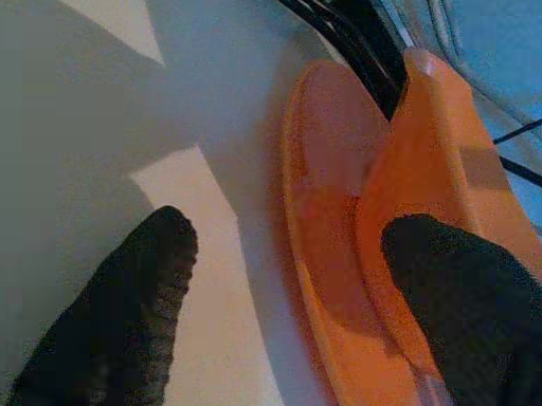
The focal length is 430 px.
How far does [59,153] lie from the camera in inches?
3.74

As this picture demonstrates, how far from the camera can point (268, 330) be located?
0.392 ft

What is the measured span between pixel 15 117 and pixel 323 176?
104mm

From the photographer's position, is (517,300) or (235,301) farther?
(235,301)

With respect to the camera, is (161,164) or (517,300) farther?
(161,164)

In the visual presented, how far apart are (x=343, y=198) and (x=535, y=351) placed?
11.5 cm

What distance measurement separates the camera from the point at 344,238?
16.0 centimetres

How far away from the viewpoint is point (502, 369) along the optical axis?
2.49 inches

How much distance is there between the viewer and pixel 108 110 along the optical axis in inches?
4.38

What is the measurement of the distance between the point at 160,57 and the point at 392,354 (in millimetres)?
129

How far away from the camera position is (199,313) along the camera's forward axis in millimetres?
104

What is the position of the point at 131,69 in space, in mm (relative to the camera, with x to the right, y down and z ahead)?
(-40, -39, 123)

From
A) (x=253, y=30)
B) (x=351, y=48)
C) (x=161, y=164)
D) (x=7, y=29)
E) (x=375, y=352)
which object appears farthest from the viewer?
(x=351, y=48)

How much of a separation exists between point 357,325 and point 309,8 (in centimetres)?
16.9

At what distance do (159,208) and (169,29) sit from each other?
0.074 metres

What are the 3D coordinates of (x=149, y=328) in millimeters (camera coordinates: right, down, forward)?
(-20, 20, 69)

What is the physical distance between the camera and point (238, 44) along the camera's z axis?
17.1 cm

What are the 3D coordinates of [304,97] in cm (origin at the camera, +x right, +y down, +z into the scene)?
(1.4, -4.3, 17.6)

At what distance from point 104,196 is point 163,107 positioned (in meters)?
0.039

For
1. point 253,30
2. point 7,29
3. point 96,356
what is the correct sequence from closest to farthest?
point 96,356 → point 7,29 → point 253,30

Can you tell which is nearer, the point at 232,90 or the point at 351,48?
the point at 232,90

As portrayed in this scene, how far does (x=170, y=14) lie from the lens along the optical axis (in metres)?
0.146

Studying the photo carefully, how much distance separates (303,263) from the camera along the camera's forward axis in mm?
132
